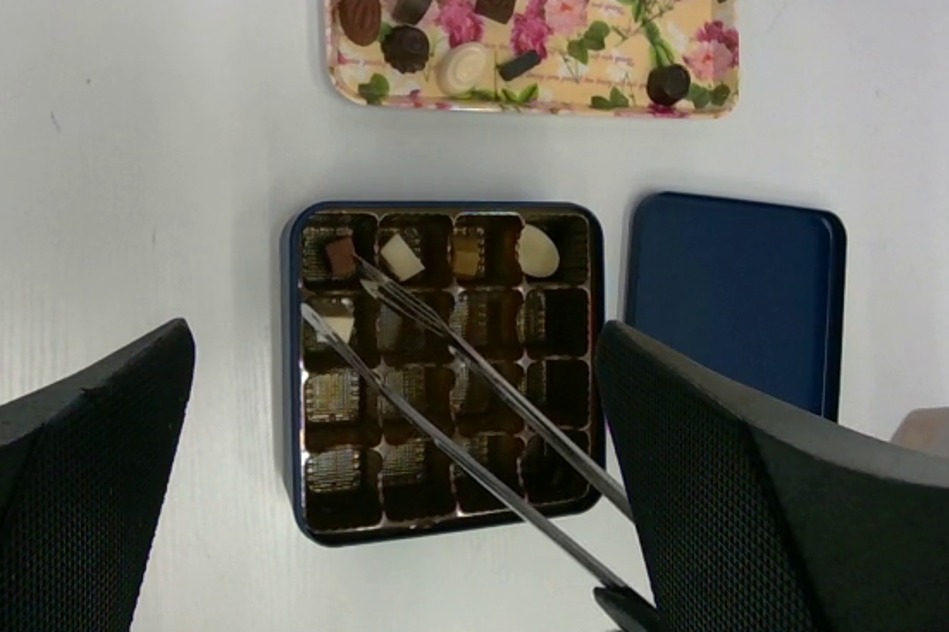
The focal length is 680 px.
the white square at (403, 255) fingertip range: 9.6 inches.
